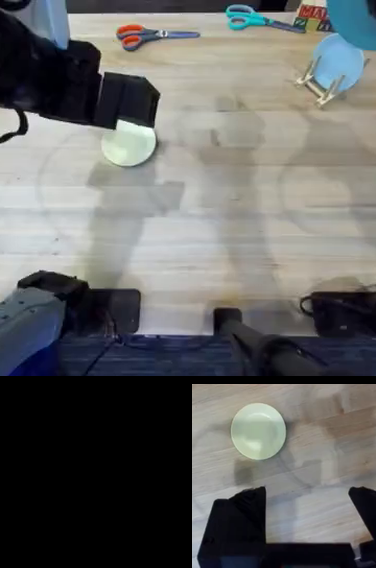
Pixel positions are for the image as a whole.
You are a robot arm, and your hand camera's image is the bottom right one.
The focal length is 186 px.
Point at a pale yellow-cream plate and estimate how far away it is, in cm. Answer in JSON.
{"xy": [258, 431], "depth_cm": 39.2}
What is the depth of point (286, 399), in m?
0.391
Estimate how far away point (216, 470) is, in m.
0.403
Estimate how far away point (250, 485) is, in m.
0.416
